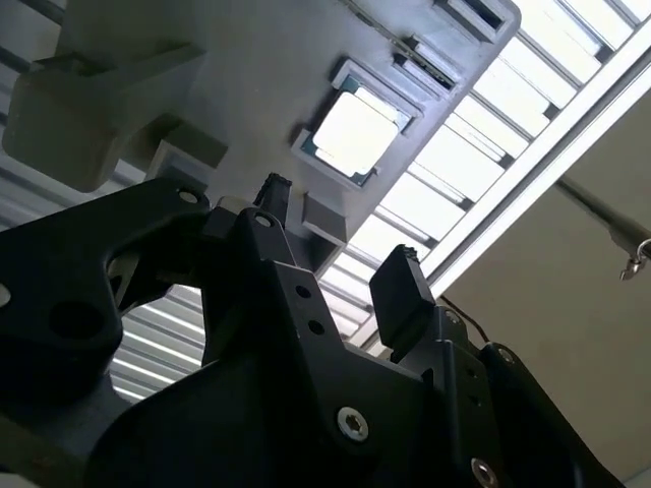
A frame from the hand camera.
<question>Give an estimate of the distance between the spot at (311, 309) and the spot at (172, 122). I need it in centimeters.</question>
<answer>About 21.6 centimeters.</answer>
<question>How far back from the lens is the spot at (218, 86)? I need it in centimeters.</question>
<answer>I'd say 24.3 centimeters.</answer>
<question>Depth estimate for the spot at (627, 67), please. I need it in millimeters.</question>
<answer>246 millimeters from the camera.</answer>
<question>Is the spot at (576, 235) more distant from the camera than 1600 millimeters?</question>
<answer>No</answer>
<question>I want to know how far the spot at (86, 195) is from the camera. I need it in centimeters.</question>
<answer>Around 28.5 centimeters.</answer>
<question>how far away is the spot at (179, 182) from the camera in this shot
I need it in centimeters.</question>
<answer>Close to 11.0 centimeters.</answer>
